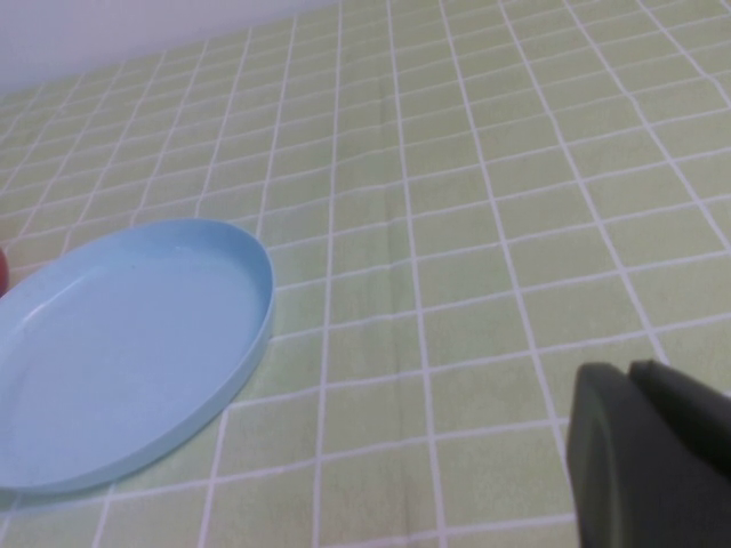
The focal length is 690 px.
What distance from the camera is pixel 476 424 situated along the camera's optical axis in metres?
0.287

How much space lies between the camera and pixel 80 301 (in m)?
0.422

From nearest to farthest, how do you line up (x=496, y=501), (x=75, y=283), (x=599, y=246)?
1. (x=496, y=501)
2. (x=599, y=246)
3. (x=75, y=283)

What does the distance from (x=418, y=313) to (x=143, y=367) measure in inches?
5.78

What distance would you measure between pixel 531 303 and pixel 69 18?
67.3 centimetres

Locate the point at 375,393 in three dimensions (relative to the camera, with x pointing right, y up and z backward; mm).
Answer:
(5, -47, -311)

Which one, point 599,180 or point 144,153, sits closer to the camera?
point 599,180

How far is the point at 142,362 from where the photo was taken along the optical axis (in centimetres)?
36.7

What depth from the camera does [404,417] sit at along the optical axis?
298mm

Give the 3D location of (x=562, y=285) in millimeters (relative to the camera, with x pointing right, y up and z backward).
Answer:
(96, 1, -333)

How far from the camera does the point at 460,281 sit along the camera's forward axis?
0.351 meters

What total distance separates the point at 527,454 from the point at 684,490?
0.663 feet

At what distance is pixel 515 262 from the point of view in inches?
13.87

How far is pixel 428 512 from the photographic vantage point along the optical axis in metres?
0.263

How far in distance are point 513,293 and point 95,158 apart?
418 mm

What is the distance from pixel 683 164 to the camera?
0.377 m

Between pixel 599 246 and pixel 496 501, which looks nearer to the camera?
pixel 496 501

